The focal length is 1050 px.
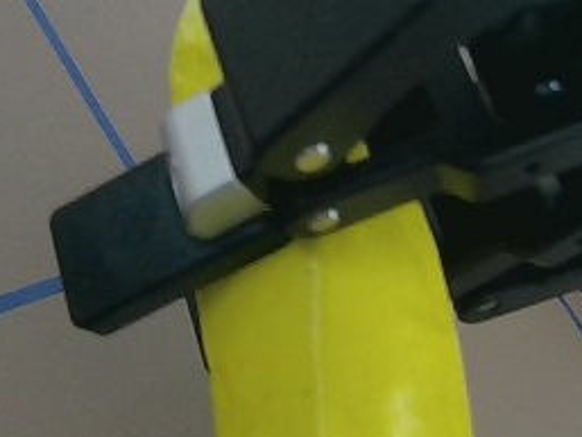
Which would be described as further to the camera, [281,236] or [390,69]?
[281,236]

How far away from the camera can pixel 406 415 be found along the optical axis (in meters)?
0.171

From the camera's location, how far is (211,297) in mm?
184

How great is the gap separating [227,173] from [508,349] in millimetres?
760

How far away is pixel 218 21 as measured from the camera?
153 millimetres

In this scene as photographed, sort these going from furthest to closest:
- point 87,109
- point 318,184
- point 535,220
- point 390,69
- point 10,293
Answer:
point 87,109 > point 10,293 > point 535,220 > point 318,184 > point 390,69

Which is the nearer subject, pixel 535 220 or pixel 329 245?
pixel 329 245

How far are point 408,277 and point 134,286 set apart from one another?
0.150 ft

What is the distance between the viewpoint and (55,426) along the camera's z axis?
0.576 m

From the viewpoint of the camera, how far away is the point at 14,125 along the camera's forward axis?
671mm

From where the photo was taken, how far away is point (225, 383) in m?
0.182

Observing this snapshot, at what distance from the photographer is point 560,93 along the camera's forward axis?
0.523ft

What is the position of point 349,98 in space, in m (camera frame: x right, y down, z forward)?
(0.008, -0.016, 0.140)

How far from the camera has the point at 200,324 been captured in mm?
188

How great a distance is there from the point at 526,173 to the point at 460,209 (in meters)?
0.043

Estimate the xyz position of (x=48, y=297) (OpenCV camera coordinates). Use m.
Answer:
(-0.139, 0.046, 0.617)

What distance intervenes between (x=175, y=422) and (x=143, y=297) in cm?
46.8

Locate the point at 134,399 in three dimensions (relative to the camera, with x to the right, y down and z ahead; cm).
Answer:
(-9.0, 10.5, 61.7)

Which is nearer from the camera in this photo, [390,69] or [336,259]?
[390,69]

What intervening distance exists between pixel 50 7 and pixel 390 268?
62.2cm

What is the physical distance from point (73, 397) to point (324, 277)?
447mm

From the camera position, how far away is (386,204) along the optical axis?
169mm

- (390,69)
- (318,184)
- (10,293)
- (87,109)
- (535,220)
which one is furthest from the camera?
(87,109)
